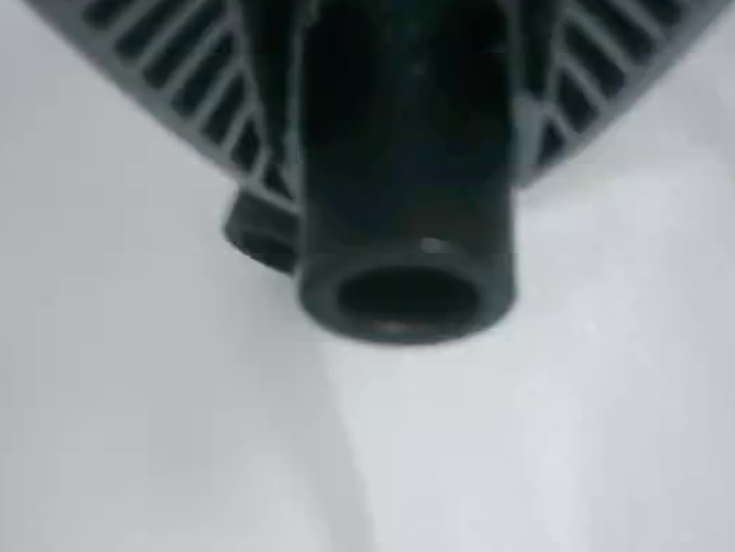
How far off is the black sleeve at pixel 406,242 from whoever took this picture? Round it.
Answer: 0.07 m
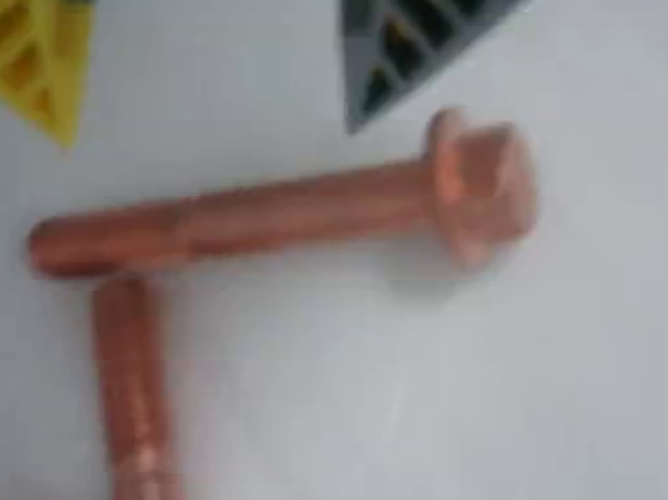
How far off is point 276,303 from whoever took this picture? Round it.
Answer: 0.18 m
